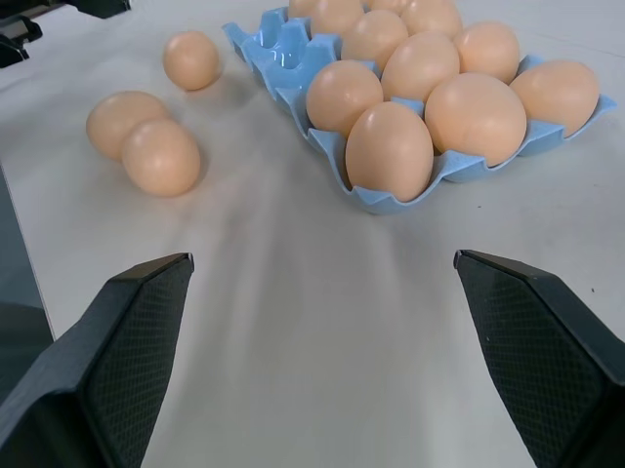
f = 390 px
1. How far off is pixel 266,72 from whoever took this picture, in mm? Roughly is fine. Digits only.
238
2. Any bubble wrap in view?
no
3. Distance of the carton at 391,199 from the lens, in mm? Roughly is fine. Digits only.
164
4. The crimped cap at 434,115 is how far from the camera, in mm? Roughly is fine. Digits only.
not in this picture
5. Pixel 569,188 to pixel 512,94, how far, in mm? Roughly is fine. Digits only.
60
